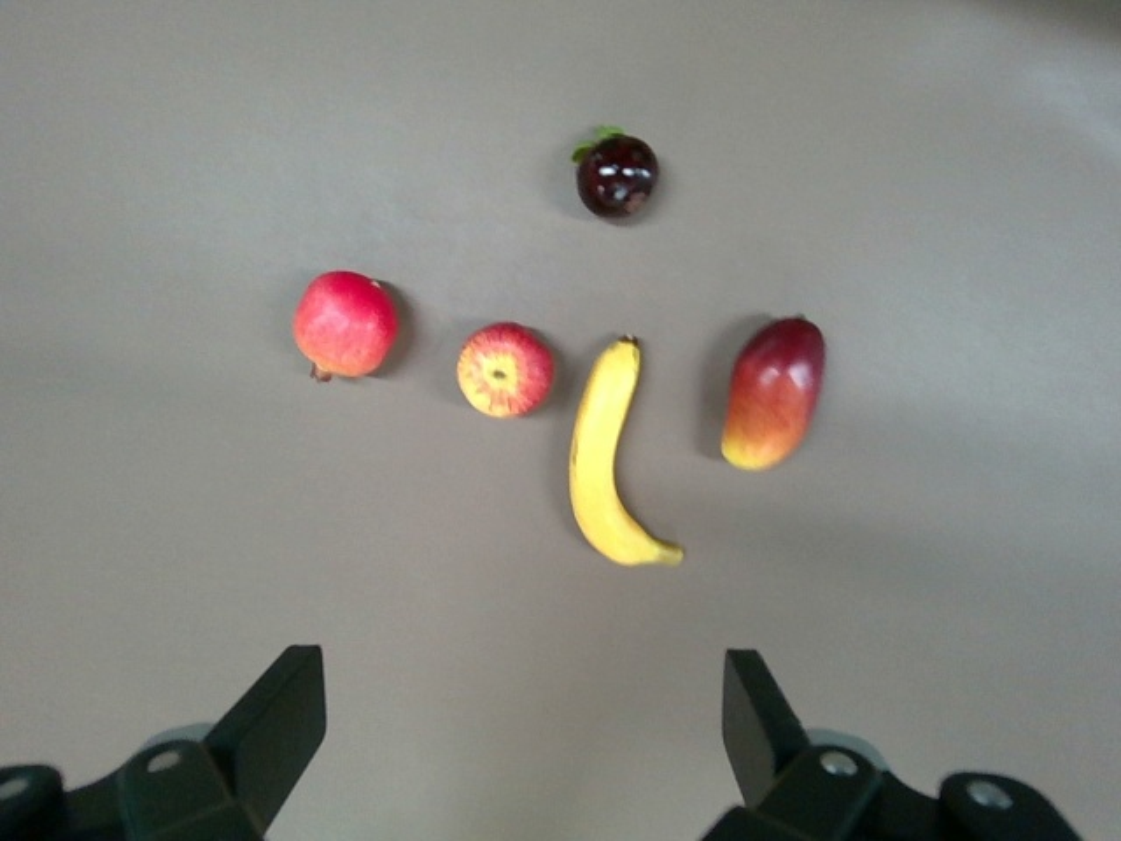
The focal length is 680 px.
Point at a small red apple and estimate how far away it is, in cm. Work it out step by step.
Position in the image: (503, 368)
Edge pixels: (458, 369), (552, 369)
Span in pixels = 552 - 458 = 94 px
True span ≈ 7.0 cm
Depth = focal length · true span / span in pixels = 680 · 7.0 / 94 = 50.6 cm
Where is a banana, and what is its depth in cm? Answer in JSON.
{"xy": [608, 526], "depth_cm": 54.6}
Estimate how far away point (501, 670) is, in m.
0.609
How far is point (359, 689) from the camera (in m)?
0.617
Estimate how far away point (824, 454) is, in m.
0.564
